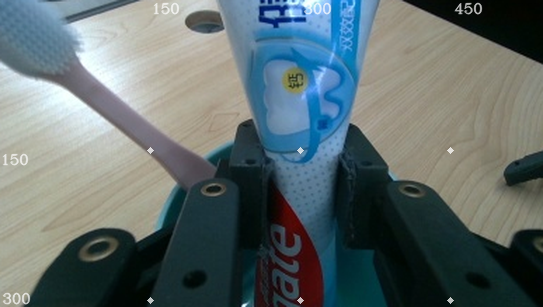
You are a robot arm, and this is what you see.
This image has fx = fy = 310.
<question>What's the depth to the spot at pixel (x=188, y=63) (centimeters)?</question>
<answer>29.7 cm</answer>
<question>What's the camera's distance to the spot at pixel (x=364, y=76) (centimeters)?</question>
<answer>30.9 cm</answer>
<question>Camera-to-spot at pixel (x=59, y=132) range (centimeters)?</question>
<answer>23.4 cm</answer>
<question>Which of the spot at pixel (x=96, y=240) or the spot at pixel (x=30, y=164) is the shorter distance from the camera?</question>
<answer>the spot at pixel (x=96, y=240)</answer>
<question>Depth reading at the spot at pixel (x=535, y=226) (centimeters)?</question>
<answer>21.9 cm</answer>
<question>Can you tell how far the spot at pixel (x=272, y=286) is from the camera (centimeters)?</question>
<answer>8.7 cm</answer>
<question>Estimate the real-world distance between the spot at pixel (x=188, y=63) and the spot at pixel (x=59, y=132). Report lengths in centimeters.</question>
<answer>12.6 cm</answer>
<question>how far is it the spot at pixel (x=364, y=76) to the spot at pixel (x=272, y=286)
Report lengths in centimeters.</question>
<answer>26.8 cm</answer>
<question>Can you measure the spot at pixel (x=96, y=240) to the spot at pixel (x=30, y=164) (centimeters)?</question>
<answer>20.4 cm</answer>
